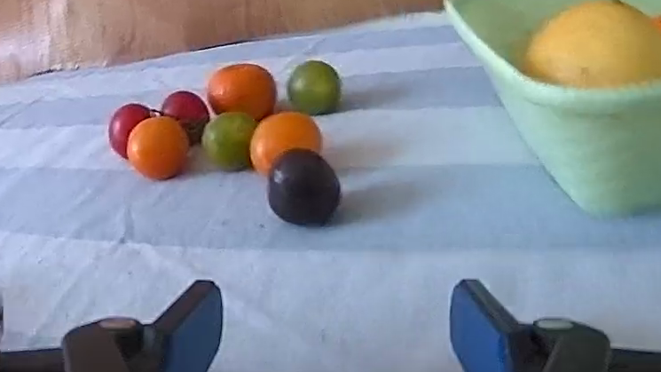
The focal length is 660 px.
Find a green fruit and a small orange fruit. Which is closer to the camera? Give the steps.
Green fruit: at (311, 86), depth ≈ 34.5 cm
Small orange fruit: at (287, 130), depth ≈ 28.1 cm
Comparison: 28.1 < 34.5
Closer to the camera: small orange fruit
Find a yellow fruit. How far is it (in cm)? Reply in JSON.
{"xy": [597, 42], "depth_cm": 21.0}
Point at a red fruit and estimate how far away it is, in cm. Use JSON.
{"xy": [129, 114], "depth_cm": 33.7}
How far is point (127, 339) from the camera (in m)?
0.090
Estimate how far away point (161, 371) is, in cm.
8.7
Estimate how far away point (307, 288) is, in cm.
21.7
